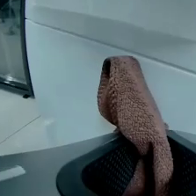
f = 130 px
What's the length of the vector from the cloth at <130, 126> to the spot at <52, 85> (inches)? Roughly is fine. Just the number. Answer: 6
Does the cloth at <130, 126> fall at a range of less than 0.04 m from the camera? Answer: No
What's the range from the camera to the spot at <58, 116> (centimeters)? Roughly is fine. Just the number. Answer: 25
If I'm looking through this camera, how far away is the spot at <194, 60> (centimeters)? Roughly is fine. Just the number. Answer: 7
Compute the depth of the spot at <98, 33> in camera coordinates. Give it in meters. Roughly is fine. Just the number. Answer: 0.11
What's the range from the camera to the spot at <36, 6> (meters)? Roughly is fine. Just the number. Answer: 0.15
